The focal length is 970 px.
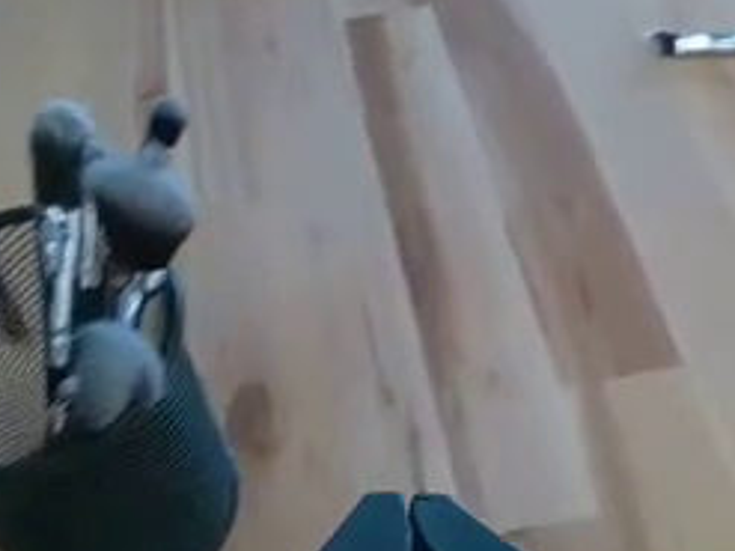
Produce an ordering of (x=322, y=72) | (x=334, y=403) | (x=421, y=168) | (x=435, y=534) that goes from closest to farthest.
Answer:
(x=435, y=534)
(x=334, y=403)
(x=421, y=168)
(x=322, y=72)

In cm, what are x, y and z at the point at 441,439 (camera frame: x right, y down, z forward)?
(2.5, 5.6, 32.7)

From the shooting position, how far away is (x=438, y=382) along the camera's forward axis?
13.46 inches

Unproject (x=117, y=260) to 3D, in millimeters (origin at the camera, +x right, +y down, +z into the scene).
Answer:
(-64, -4, 248)

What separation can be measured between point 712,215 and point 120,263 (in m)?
0.240

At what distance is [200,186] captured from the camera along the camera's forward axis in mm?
418

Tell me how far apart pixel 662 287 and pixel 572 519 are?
103mm

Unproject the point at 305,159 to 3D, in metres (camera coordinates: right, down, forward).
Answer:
(-0.027, -0.049, 0.423)

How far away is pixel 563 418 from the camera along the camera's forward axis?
32.9 centimetres

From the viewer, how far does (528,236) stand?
383 mm

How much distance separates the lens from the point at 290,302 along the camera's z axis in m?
0.371

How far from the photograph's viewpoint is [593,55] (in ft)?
1.477

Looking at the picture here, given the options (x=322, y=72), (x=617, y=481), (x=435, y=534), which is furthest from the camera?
(x=322, y=72)

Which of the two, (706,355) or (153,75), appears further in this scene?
(153,75)

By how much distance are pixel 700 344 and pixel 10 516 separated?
0.236 meters

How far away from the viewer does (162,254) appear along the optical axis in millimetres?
243

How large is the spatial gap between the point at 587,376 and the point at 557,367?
11 millimetres

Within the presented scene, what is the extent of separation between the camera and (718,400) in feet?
1.076

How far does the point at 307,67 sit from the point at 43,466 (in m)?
0.285

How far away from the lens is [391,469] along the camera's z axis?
321mm

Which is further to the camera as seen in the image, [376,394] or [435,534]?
[376,394]

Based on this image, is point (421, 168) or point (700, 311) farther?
point (421, 168)

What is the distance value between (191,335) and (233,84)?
0.484ft
